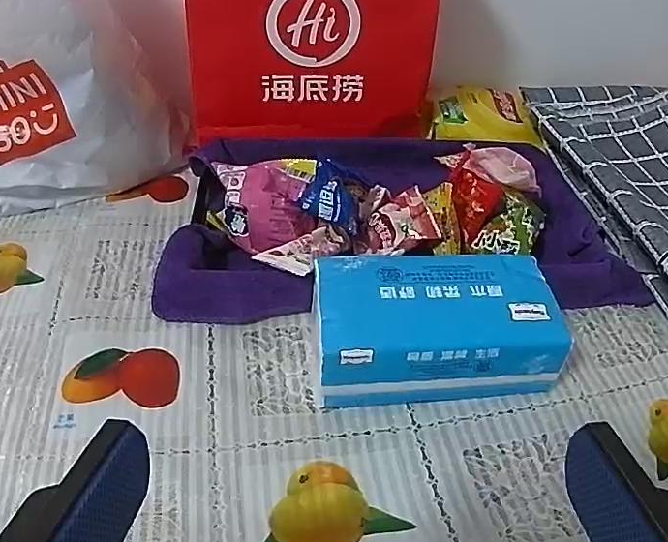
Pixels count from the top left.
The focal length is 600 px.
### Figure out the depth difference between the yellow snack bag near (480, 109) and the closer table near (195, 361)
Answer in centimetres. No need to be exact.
I'd say 23 cm.

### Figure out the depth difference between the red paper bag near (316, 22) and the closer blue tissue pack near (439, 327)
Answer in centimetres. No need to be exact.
I'd say 16 cm.

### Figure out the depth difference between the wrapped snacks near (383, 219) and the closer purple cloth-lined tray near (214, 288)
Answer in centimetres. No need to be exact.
I'd say 6 cm.

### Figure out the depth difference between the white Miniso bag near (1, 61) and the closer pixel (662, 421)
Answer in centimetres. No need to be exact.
I'd say 6 cm.

